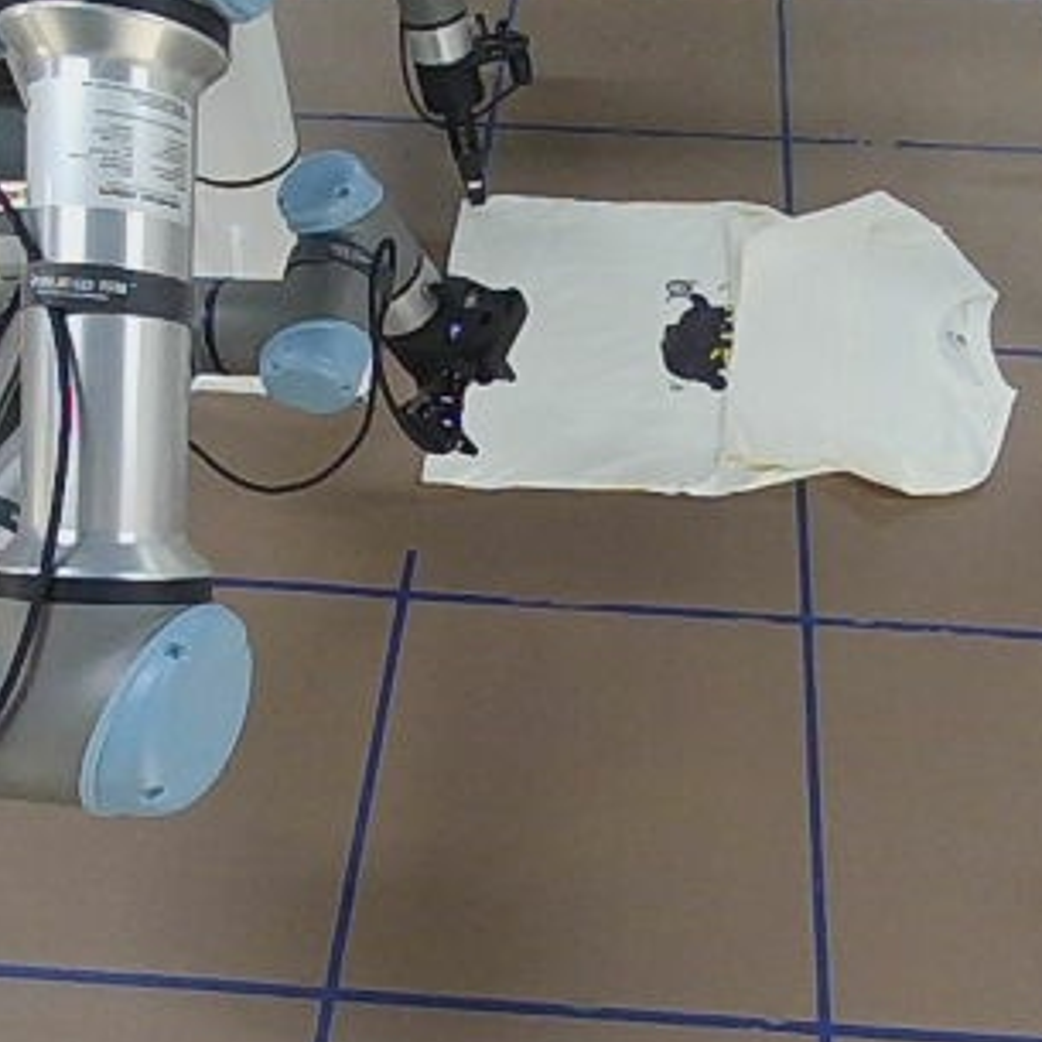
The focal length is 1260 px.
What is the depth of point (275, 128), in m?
1.241
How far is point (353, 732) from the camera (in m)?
1.163
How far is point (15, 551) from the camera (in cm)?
65.1
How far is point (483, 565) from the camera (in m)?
1.272
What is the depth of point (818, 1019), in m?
1.008
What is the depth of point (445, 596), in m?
1.256
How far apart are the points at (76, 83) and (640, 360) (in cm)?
88.5
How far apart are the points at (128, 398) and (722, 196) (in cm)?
116.2
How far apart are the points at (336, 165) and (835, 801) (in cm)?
67.2
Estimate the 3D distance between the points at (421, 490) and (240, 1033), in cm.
57.8
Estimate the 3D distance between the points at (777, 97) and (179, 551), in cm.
139.6
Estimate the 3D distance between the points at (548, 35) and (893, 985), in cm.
146.2
